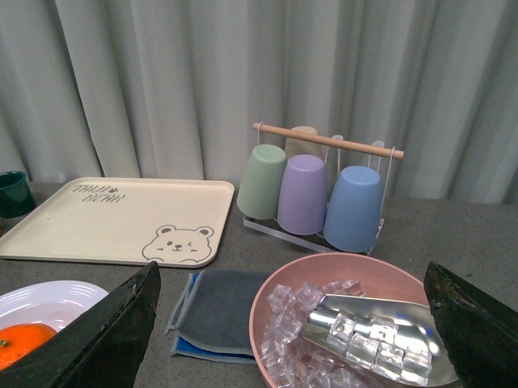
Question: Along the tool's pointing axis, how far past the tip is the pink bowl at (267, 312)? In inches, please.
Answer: About 6.2 inches

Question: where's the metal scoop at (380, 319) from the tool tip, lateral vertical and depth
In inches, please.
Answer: 4.3 inches right, 7.5 inches down, 5.4 inches forward

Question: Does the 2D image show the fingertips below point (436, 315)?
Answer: No

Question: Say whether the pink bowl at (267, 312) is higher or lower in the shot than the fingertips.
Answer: Lower

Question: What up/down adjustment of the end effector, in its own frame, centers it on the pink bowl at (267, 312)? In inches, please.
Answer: 8.0 inches down

